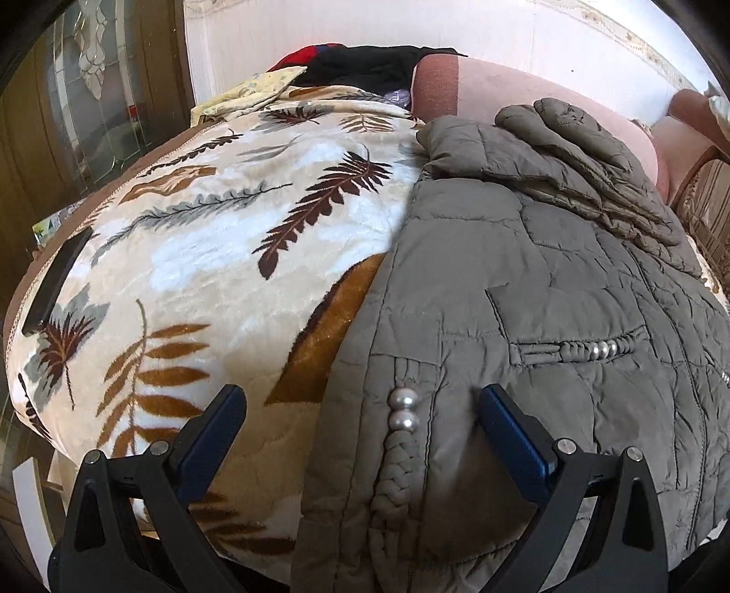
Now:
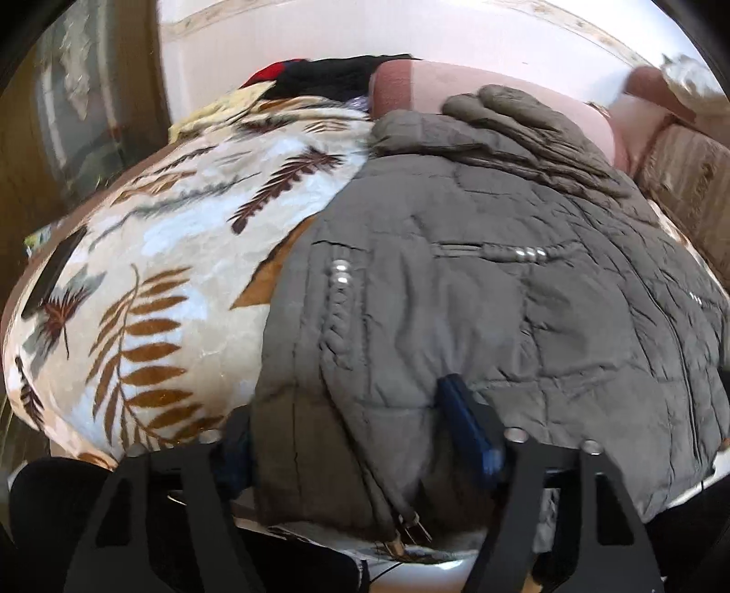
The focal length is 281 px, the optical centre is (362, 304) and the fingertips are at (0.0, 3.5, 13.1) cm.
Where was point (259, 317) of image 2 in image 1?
[304, 422]
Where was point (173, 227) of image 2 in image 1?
[186, 252]
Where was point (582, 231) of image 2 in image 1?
[646, 307]
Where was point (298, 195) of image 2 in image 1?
[341, 226]
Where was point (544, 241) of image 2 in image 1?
[615, 328]
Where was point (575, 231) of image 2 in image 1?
[640, 309]
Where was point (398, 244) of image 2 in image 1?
[472, 353]
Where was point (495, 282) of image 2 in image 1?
[572, 398]
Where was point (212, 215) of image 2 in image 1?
[234, 240]
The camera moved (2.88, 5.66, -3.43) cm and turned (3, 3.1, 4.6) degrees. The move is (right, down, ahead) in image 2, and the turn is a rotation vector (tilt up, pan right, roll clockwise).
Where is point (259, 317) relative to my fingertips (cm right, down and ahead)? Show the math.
Same point in image 1: (304, 422)
Lens distortion: small
With the camera's turn undone = (304, 422) rotated by (-3, -3.1, -4.6) degrees = (297, 446)
Parallax in y = 446 - 317 = 129 px
Pixels from centre = 446 - 304 = 142 px
Depth = (focal length * move down - pixels from centre * move ahead) / parallax = (281 * 5.66 - 142 * (-3.43)) / 129 = (1590.46 - (-487.06)) / 129 = 2077.52 / 129 = 16.1 cm
Right of the camera: about -6.2 cm
Down from the camera: about 0.8 cm
From the fingertips = (right, down, depth) - fingertips = (-6.2, 0.8, 16.1) - (0.0, 3.5, 13.1) = (-6.2, -2.7, 3.0) cm
Would closing now pinch that exact spot? no
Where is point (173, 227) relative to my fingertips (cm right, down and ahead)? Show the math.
Same point in image 1: (186, 252)
Lens distortion: too large to triangulate
Estimated depth: about 23.1 cm
Right of the camera: about -19.3 cm
Down from the camera: about -7.8 cm
From the fingertips = (right, down, depth) - fingertips = (-19.3, -7.8, 23.1) - (0.0, 3.5, 13.1) = (-19.3, -11.3, 10.0) cm
Would closing now pinch that exact spot? no
